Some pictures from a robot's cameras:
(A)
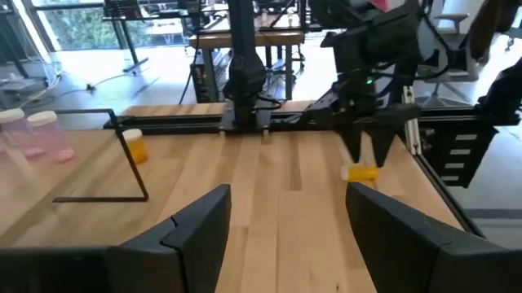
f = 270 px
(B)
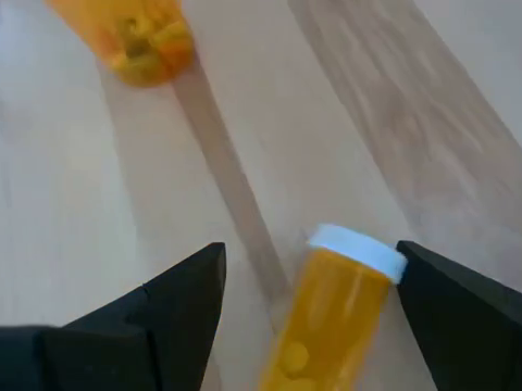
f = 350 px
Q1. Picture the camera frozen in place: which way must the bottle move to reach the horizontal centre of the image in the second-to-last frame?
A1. right

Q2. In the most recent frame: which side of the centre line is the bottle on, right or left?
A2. right

